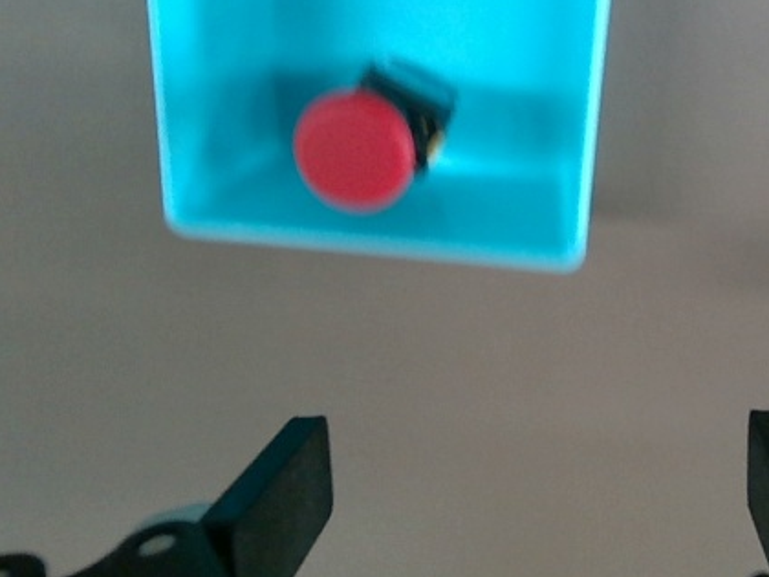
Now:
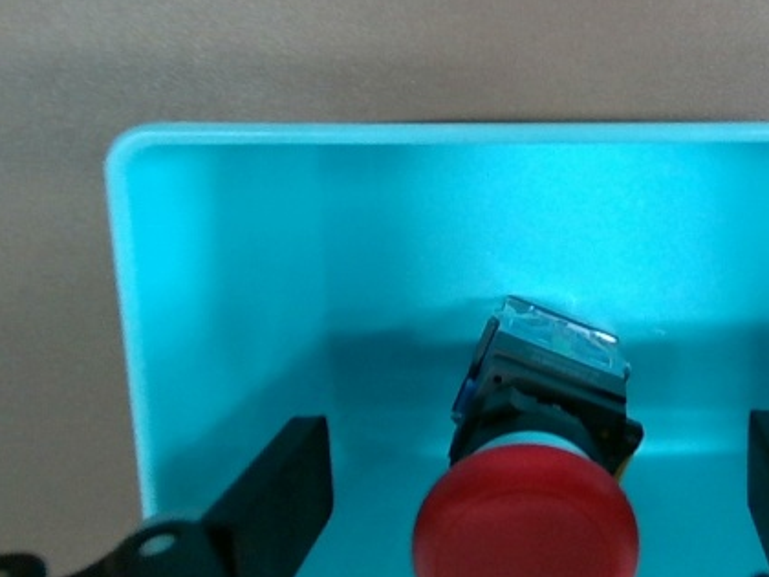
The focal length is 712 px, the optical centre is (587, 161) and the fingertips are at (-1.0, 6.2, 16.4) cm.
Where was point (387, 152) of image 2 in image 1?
out of view
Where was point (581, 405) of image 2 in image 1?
[409, 101]
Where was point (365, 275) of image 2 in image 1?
[299, 31]
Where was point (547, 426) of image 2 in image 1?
[378, 97]
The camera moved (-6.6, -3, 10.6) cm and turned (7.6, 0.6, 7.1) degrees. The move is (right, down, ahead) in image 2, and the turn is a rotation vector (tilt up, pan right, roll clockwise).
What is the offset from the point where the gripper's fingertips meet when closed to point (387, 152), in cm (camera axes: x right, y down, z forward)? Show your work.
Match in image 1: out of view, so can't triangulate
Estimated depth: about 18.3 cm
Right of the camera = (x - centre x) * depth / focal length = (387 - 587) * 18.3 / 712 = -5.1 cm
Down from the camera = (y - centre y) * depth / focal length = (152 - 161) * 18.3 / 712 = -0.2 cm
From the fingertips = (right, down, depth) - fingertips = (-5.1, -0.2, 18.3) - (-1.0, 6.2, 16.4) = (-4.1, -6.4, 1.9) cm
Between the fingers? no
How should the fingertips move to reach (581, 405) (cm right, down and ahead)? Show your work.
Match in image 1: (409, 101)
Lens distortion: small
With the camera's turn undone = (409, 101) rotated by (-7.6, -0.6, -7.1) degrees = (401, 218)
Shift in y = 218 - 405 = -187 px
Pixels from centre = 218 - 161 = 57 px
Depth = (focal length * move down - pixels from centre * move ahead) / shift = (712 * (-3) - 57 * 10.6) / (-187) = (-2136 - 604.2) / (-187) = -2740.2 / (-187) = 14.7 cm
Right of the camera = (x - centre x) * depth / focal length = (581 - 587) * 14.7 / 712 = -0.1 cm
Down from the camera = (y - centre y) * depth / focal length = (405 - 161) * 14.7 / 712 = 5.0 cm
From the fingertips = (right, down, depth) - fingertips = (-0.1, 5.0, 14.7) - (-1.0, 6.2, 16.4) = (0.9, -1.2, -1.7) cm
Between the fingers? maybe
